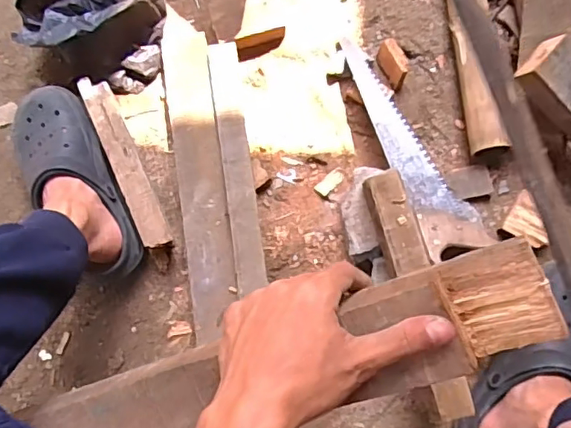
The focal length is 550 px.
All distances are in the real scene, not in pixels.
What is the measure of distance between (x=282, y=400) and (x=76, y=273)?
0.298m

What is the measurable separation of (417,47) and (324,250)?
1.033ft

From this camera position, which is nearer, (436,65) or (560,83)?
(560,83)

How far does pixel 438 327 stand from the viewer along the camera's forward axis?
328mm

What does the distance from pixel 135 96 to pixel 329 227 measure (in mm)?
333

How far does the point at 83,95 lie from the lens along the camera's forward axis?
716 millimetres

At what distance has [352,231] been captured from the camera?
685 mm

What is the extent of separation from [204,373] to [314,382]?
0.336ft

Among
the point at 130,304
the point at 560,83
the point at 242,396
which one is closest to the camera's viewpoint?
the point at 242,396

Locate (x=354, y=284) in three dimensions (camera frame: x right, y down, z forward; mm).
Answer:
(46, 48, 385)

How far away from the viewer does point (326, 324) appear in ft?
1.102

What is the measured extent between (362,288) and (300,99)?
1.554ft

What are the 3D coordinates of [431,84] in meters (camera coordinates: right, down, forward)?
(0.199, -0.179, 0.792)

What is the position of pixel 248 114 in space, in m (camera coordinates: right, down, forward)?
(-0.055, -0.146, 0.806)

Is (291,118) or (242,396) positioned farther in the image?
(291,118)

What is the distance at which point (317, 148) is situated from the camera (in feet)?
2.594

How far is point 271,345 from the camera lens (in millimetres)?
333

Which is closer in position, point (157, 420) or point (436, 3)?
point (157, 420)

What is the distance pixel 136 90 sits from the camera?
0.779 meters

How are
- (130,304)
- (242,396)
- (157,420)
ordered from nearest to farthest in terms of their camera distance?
(242,396), (157,420), (130,304)

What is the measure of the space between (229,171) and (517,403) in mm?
425

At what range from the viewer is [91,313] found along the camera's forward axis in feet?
2.446

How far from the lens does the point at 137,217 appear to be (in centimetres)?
69.0
